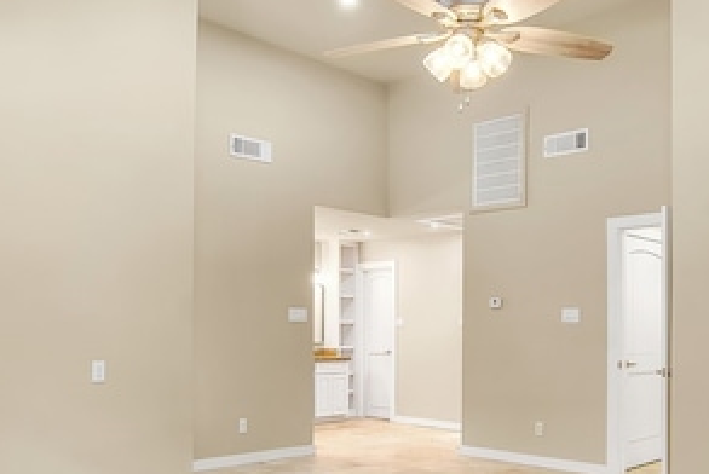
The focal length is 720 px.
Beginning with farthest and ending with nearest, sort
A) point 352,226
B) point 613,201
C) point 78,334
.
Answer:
point 352,226 → point 613,201 → point 78,334

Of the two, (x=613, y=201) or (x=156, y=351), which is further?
(x=613, y=201)

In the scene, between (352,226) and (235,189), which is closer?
(235,189)

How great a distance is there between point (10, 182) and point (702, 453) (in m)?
4.43

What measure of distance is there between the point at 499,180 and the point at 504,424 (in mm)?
2353

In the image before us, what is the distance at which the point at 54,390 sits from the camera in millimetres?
4296

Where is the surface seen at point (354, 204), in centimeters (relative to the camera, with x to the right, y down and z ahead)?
(3, -31, 776)

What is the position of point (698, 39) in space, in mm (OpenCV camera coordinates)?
(2156, -1211, 4543)

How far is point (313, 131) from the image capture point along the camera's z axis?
750cm

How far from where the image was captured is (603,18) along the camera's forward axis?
6.38 meters

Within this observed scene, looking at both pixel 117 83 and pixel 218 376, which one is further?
pixel 218 376

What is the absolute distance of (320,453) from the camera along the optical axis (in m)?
7.16

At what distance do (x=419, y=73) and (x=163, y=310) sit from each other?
13.9 ft

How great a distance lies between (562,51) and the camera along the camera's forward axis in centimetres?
376

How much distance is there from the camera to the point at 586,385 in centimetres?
607

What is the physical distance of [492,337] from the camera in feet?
22.5

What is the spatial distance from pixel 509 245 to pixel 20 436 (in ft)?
14.6

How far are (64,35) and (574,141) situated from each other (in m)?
4.12

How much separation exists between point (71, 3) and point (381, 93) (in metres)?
4.06

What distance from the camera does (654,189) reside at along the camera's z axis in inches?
231

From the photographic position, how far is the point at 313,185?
7.44 metres

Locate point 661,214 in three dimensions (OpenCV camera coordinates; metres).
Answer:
(2.30, -0.16, 5.26)

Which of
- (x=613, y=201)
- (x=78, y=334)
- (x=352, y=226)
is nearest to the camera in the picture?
(x=78, y=334)
